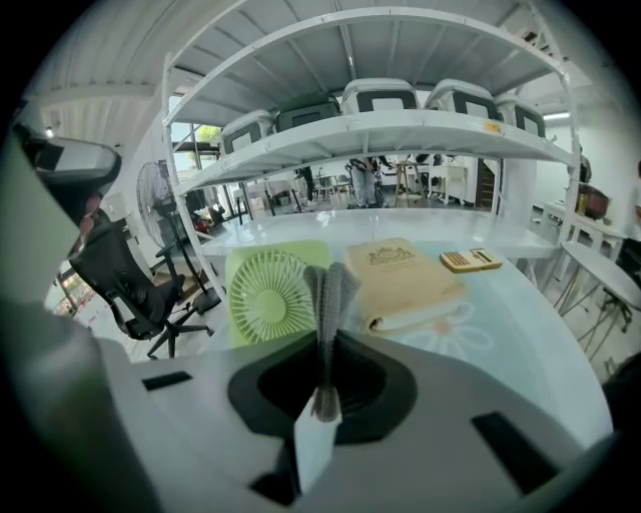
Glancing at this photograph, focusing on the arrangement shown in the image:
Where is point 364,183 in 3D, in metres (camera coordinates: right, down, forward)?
(0.714, -1.338, 2.666)

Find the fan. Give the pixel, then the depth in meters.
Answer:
(265, 296), 0.149 meters

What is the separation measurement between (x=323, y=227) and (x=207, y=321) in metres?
1.311

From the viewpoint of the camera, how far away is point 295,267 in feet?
0.484

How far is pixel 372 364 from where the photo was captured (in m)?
0.061

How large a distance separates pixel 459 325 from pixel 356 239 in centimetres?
40.5

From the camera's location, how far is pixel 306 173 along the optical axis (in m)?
3.771

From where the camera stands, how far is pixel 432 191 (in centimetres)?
326.4

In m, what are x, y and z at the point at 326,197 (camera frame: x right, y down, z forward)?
(-0.015, -1.682, 4.330)

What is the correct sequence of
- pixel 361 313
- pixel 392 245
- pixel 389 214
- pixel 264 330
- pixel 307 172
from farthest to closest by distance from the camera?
pixel 307 172
pixel 389 214
pixel 392 245
pixel 361 313
pixel 264 330

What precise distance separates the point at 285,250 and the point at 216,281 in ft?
3.301

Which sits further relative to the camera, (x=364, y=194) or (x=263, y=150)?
(x=364, y=194)

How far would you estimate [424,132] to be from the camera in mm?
399

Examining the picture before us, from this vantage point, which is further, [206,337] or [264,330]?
[206,337]

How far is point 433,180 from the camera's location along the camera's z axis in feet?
10.510

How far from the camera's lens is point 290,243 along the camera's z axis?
15.1 cm

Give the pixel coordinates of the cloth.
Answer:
(483, 317)

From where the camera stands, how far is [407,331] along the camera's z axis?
18.3 centimetres

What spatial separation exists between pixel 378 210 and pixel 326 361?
978 millimetres
